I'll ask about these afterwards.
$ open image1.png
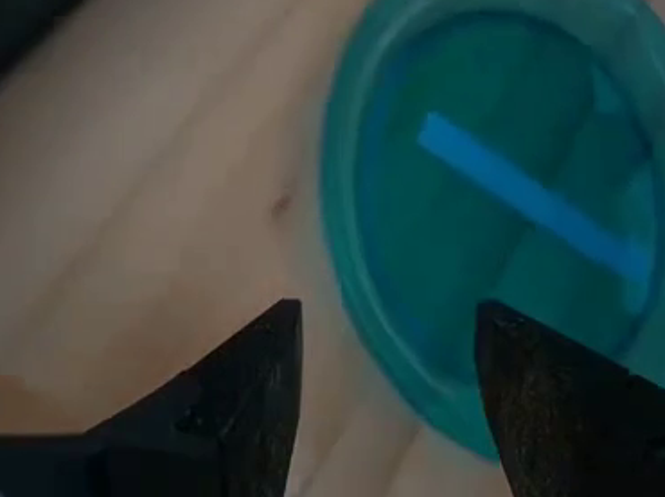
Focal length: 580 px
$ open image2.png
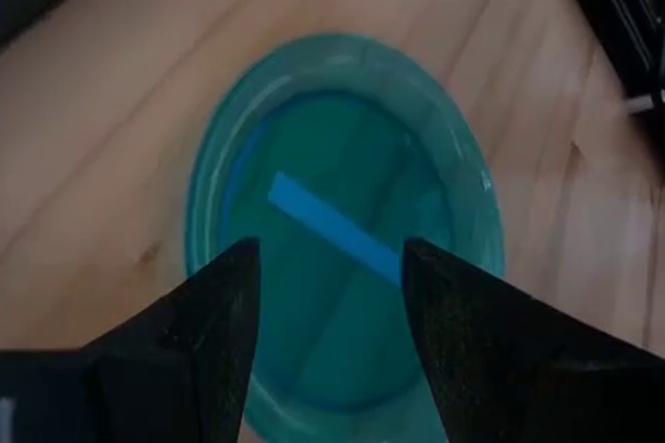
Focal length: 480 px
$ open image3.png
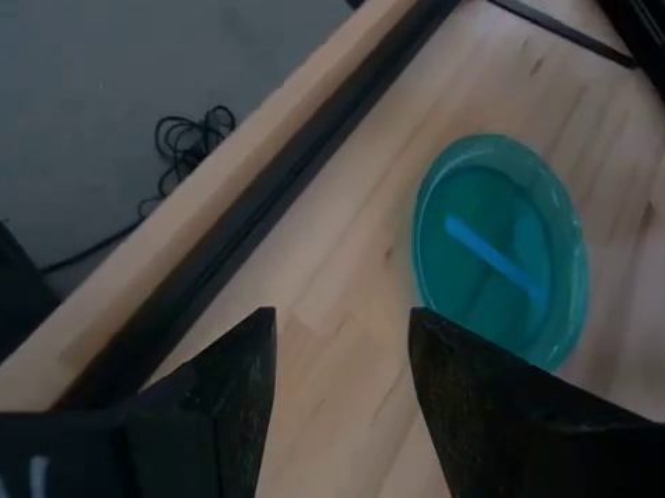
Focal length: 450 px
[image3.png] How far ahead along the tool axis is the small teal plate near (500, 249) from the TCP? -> 17.8 cm
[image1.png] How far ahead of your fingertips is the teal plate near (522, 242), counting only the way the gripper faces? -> 6.7 cm
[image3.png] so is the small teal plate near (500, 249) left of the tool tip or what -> No
